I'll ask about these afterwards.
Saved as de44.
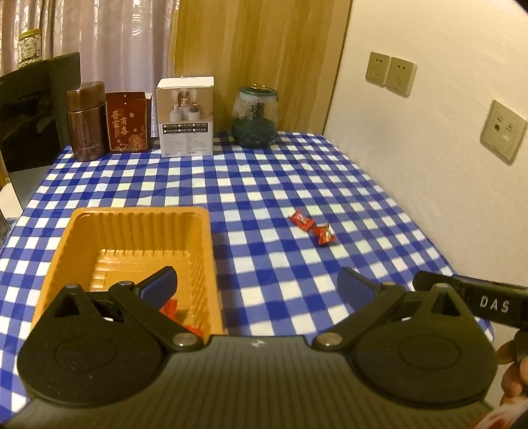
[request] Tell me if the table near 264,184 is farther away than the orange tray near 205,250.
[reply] Yep.
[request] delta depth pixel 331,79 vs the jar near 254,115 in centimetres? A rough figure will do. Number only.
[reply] 11
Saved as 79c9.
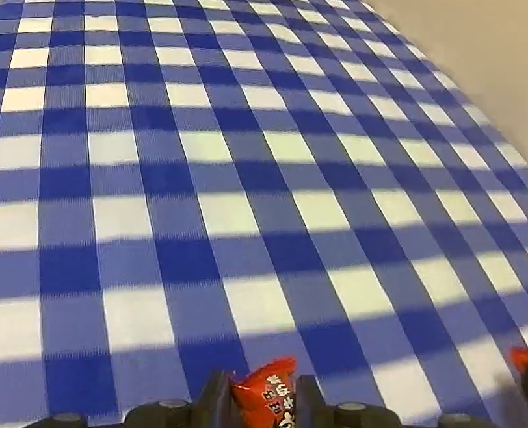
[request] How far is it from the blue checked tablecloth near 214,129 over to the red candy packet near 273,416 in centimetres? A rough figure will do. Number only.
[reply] 20
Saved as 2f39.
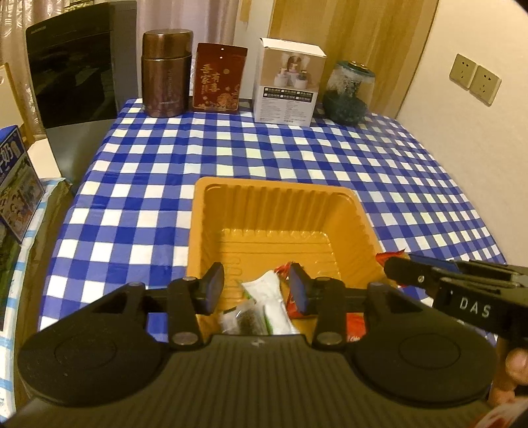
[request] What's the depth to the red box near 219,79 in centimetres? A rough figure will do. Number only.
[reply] 48
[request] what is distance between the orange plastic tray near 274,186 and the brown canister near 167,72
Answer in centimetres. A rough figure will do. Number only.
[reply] 36
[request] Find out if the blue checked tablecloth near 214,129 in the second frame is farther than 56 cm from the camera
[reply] Nope.
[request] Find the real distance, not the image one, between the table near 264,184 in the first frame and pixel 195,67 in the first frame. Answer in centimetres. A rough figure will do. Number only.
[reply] 38
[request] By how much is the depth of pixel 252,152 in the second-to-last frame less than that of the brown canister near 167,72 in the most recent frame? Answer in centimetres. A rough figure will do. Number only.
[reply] 14
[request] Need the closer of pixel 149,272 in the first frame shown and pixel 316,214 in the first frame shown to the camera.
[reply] pixel 149,272 in the first frame shown
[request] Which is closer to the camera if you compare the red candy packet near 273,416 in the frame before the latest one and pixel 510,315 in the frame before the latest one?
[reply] red candy packet near 273,416 in the frame before the latest one
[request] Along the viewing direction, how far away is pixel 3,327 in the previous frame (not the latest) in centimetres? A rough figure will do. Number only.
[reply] 17
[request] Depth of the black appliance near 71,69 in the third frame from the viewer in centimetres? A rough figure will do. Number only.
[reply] 48
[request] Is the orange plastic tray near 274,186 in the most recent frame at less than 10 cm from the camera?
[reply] Nope.
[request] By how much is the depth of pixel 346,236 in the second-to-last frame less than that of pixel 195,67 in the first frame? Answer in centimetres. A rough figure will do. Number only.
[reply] 32
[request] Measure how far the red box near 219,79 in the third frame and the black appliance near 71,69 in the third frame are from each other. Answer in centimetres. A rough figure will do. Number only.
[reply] 48
